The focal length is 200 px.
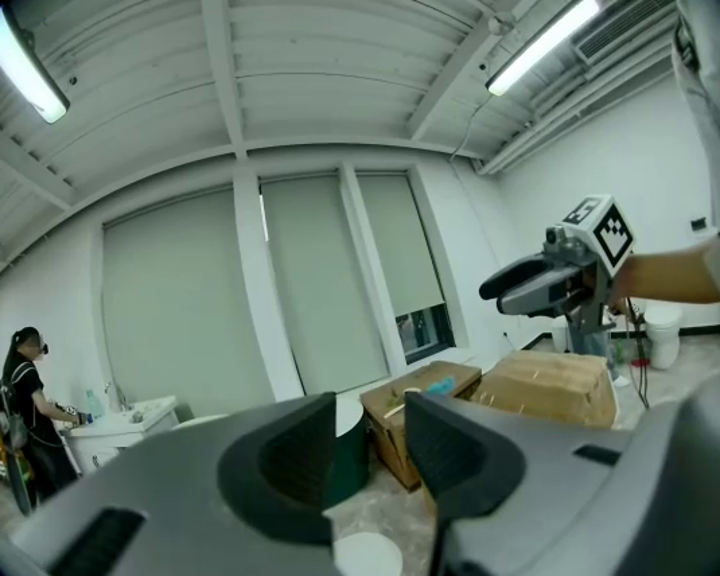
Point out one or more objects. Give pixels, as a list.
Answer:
- mat [366, 563]

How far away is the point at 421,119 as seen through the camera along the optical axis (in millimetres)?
1601

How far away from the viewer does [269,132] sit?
57.26 inches

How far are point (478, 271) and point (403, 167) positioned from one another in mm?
1455

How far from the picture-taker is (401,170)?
7.043 feet

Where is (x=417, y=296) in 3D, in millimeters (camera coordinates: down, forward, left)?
(88, 2017, -590)

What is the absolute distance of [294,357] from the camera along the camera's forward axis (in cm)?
164.3

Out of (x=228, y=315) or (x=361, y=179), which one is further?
(x=361, y=179)

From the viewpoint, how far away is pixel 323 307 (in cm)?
178.0

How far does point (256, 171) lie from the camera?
64.86 inches

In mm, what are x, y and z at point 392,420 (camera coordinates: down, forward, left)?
(683, 920, -159)

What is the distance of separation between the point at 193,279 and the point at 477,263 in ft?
9.108

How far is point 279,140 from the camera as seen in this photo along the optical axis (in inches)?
59.13

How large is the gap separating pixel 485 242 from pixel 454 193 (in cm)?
69.9

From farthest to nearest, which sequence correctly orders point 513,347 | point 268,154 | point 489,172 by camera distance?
point 489,172
point 513,347
point 268,154

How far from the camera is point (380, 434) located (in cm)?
102.7

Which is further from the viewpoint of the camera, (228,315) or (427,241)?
(427,241)

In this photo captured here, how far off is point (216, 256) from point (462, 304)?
2340 millimetres
